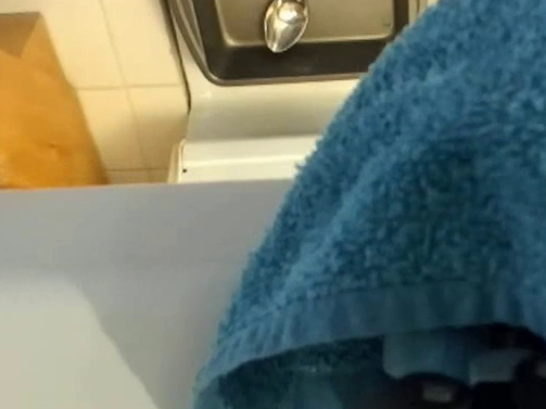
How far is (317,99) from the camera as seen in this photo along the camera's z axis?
0.889 metres

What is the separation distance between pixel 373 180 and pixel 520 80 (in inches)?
1.23

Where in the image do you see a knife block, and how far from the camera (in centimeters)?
[36,105], 82.6 centimeters

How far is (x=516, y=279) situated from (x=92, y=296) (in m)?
0.109

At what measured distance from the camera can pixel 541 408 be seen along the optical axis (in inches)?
4.19

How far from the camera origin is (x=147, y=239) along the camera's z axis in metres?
0.208

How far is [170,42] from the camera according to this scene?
2.910ft

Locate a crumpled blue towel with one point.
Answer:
(530,140)

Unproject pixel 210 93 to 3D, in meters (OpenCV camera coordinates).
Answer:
(-0.066, -0.122, 0.918)

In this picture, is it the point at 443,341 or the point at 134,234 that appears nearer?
the point at 443,341

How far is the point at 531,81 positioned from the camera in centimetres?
12.8

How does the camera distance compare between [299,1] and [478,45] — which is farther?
[299,1]

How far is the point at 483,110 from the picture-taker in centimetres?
13.1

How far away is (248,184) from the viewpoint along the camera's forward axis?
8.68 inches

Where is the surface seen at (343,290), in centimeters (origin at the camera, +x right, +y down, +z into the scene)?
(1.2, 1.5, 14.0)

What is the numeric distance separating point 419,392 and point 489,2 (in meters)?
0.072

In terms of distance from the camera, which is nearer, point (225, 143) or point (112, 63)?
point (225, 143)

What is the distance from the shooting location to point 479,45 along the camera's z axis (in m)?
0.139

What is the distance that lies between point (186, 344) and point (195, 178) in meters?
0.620
